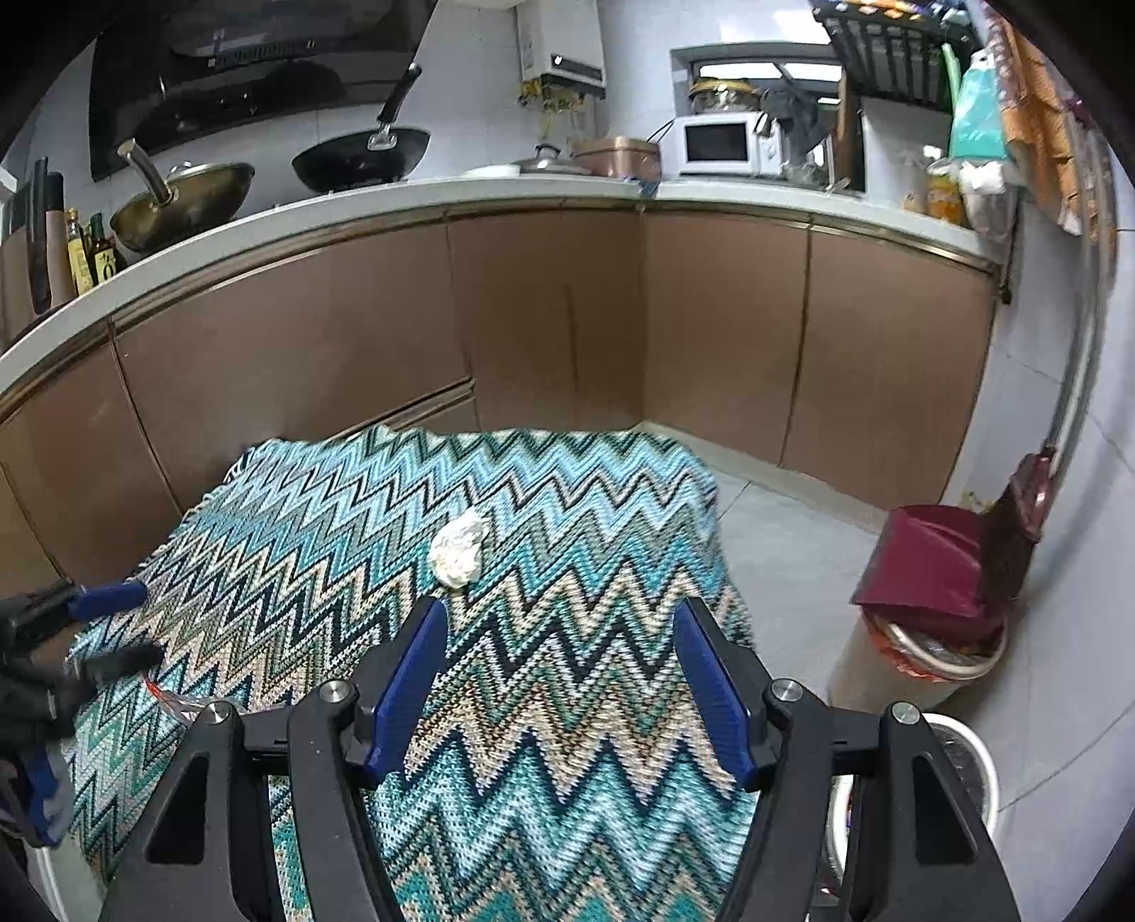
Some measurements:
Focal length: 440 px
Which of the two, the crumpled white paper ball seen at <458, 546> or the tan bin seen at <872, 667>, is further from the camera? the tan bin
Teleop here, how wide is the crumpled white paper ball seen at <458, 546> so I can set the jaws? 4 centimeters
Determine the distance from the crumpled white paper ball seen at <458, 546> to the maroon dustpan seen at <922, 560>. 64 centimeters
